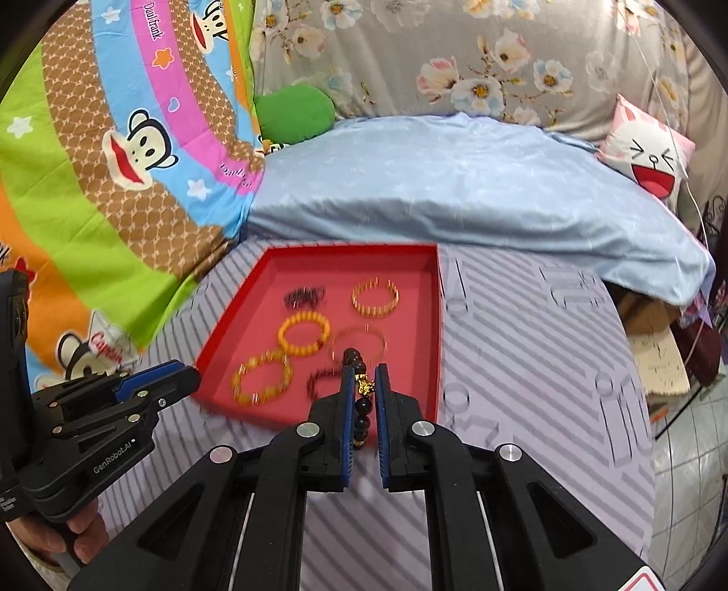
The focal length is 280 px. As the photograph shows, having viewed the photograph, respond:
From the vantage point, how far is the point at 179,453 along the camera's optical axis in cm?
22.5

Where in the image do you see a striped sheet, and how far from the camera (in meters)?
[537, 364], 0.250 meters

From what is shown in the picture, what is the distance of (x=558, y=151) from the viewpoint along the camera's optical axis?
2.237 ft

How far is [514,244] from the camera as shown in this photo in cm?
44.7

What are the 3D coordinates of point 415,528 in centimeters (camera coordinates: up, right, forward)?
(-17.5, 3.9, 16.8)

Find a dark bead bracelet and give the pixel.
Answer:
(360, 391)

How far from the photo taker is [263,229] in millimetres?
571

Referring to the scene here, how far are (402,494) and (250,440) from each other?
15.1cm

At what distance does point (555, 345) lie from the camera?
10.24 inches

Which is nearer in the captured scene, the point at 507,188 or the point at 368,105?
the point at 507,188

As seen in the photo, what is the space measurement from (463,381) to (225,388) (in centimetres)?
25.3

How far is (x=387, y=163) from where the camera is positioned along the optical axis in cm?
60.8

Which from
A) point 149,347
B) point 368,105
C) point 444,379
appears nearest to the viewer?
point 444,379

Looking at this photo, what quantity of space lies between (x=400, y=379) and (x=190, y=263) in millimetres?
418

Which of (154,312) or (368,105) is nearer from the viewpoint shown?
(154,312)

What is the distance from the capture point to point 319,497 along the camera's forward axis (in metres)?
0.20

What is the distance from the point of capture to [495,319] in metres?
0.30

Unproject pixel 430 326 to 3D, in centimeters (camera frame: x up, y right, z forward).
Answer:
(-2.3, 7.2, 30.6)

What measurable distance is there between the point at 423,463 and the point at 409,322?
0.835 ft
